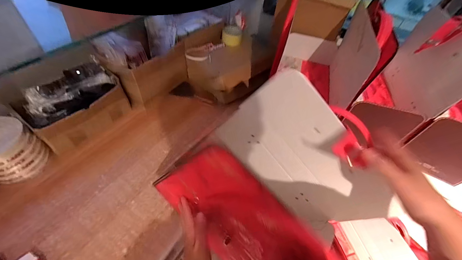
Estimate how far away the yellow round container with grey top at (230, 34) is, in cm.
89.6
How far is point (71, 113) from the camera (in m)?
0.586
